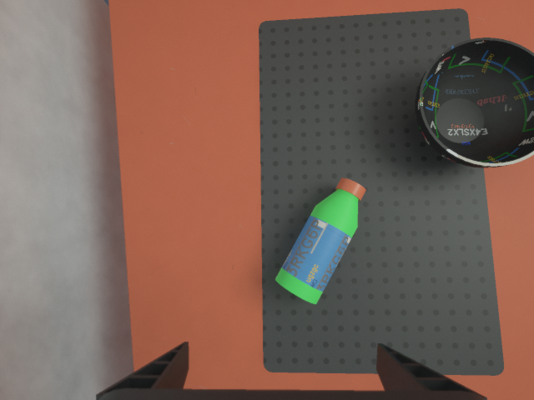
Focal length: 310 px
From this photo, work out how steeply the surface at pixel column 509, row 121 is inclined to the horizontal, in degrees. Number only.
41
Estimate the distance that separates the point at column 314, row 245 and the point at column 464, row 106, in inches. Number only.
9.9
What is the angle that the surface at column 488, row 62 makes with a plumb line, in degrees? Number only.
30
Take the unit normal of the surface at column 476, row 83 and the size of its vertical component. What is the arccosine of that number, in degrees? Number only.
40
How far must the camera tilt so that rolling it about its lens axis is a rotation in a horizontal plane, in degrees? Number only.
8
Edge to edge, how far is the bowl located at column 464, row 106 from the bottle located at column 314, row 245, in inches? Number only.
3.2
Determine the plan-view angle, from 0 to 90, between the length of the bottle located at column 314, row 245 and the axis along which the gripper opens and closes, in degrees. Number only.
61
